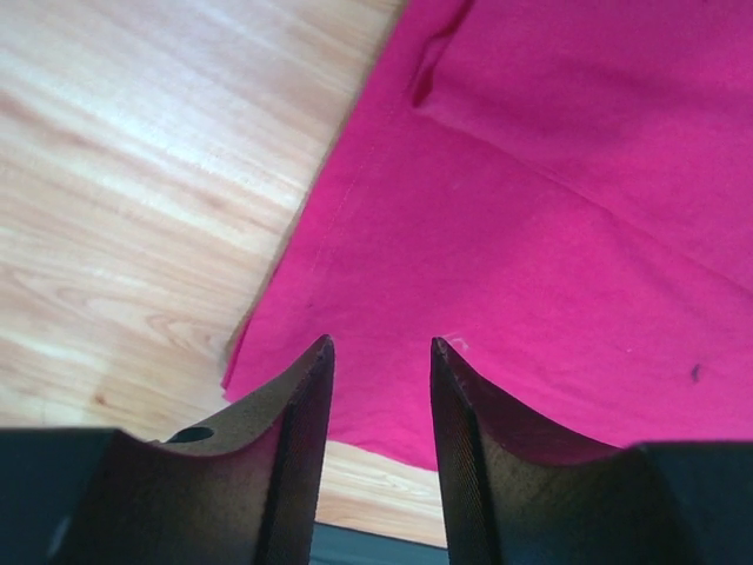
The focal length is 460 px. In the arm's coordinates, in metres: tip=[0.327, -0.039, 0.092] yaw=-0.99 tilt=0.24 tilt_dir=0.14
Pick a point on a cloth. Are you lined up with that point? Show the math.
Cloth: pixel (532, 197)
Where the gripper would land: (365, 224)
Offset right in the picture: about 0.077 m
Offset up in the picture: about 0.012 m
Picture right, in the arm's axes = (cos(yaw), sin(yaw)) = (cos(-0.99), sin(-0.99)) = (0.549, -0.836)
Picture up, in the arm's axes = (-sin(yaw), cos(yaw)) = (0.836, 0.549)
Move = offset right * picture right + offset up * picture up = 0.077 * (0.549, -0.836) + 0.012 * (0.836, 0.549) = (0.052, -0.058) m
New position = tip + move = (0.327, -0.039) + (0.052, -0.058) = (0.379, -0.097) m
Distance to move = sqrt(0.052^2 + (-0.058)^2) = 0.078 m
Lined up (within 0.02 m)? 0.078 >= 0.02, so no
